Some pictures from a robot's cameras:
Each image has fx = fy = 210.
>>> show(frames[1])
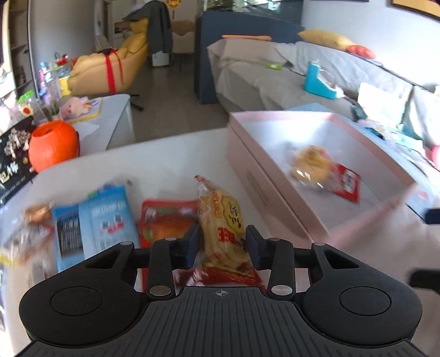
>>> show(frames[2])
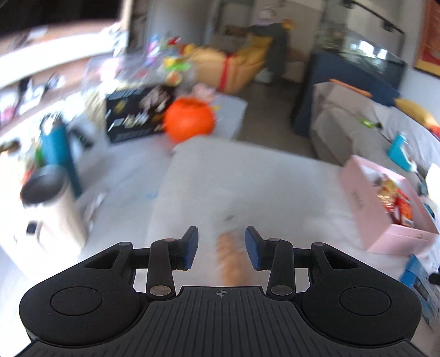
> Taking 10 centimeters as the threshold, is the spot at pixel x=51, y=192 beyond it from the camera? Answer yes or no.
Yes.
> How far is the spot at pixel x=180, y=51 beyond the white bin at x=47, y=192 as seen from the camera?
Around 287.2 centimeters.
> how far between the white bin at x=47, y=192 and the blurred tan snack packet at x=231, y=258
Around 26.2 centimeters.
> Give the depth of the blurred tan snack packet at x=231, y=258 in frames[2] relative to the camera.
Around 18.8 centimeters.
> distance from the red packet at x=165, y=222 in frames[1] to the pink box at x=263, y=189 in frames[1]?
Around 9.8 centimeters.
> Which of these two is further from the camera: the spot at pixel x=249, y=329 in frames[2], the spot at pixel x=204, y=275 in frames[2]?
The spot at pixel x=204, y=275 in frames[2].
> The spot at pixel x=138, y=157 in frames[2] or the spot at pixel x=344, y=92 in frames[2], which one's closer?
The spot at pixel x=138, y=157 in frames[2].
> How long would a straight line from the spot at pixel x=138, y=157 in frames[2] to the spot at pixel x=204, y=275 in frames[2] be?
Around 41.4 centimeters.
